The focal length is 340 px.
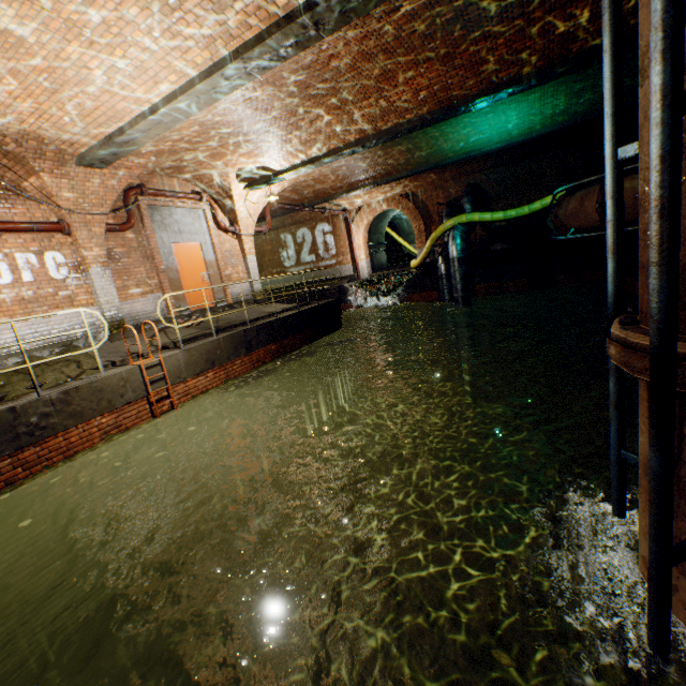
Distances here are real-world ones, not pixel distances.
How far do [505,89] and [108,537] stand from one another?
1228 centimetres

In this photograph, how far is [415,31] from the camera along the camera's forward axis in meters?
5.75

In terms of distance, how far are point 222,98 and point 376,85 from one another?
3.37 m

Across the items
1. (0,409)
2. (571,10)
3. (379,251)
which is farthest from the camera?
(379,251)

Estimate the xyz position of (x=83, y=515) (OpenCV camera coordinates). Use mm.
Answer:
(-4671, 3092, 6164)

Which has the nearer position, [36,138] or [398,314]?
[36,138]

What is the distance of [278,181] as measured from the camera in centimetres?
1129

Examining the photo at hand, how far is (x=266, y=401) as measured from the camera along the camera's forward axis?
10.4m

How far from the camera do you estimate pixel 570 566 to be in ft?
8.11

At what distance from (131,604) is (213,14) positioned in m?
9.77

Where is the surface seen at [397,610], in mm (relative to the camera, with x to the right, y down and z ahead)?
(1015, 5016, 6434)

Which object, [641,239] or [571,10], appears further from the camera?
[571,10]

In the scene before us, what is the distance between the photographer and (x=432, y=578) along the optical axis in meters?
7.03

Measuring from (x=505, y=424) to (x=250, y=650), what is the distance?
1017 cm

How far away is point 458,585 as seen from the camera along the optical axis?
22.2ft

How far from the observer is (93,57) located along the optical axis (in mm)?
4852

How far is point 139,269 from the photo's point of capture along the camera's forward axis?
952 cm

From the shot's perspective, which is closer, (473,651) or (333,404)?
(473,651)

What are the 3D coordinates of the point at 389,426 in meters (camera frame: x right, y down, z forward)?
(1.82, 3.24, 13.36)

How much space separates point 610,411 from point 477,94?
8111mm

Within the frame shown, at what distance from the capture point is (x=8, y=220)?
283 inches

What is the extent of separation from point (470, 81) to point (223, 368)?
28.8 feet

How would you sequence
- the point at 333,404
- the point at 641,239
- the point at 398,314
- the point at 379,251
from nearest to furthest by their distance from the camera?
the point at 641,239 → the point at 333,404 → the point at 398,314 → the point at 379,251
